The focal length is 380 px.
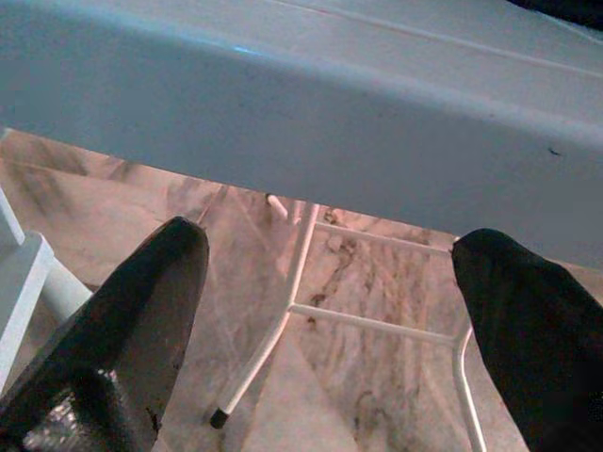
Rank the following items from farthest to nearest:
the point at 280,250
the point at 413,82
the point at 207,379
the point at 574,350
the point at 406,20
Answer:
the point at 280,250, the point at 207,379, the point at 406,20, the point at 413,82, the point at 574,350

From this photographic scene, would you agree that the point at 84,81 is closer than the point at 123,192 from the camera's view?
Yes

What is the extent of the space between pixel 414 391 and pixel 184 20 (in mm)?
858

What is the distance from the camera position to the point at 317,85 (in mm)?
91

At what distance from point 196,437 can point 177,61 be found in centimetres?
75.8

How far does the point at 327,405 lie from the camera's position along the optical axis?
763mm

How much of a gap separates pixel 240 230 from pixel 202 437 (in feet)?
1.60

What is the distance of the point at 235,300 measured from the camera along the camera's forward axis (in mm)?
875

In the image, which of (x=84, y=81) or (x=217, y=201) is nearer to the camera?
(x=84, y=81)

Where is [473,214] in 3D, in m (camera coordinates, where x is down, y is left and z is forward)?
(-0.002, -0.042, 0.095)

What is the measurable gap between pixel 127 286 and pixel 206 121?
0.168 feet

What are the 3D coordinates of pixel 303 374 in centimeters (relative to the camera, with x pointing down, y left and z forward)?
(31.4, -0.3, 79.3)

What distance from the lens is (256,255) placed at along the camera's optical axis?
962 millimetres

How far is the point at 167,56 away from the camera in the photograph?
9.1 centimetres

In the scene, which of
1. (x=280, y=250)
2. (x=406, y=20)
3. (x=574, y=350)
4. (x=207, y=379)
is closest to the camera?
(x=574, y=350)

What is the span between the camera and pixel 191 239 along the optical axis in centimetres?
9.5

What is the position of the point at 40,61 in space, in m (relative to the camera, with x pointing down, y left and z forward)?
(-0.041, 0.066, 0.097)

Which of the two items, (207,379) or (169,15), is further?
(207,379)

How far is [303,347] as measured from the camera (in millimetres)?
830

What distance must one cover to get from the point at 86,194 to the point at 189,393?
0.61m

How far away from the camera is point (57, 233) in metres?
0.93

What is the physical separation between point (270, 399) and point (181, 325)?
74.7cm

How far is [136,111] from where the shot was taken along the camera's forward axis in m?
0.10
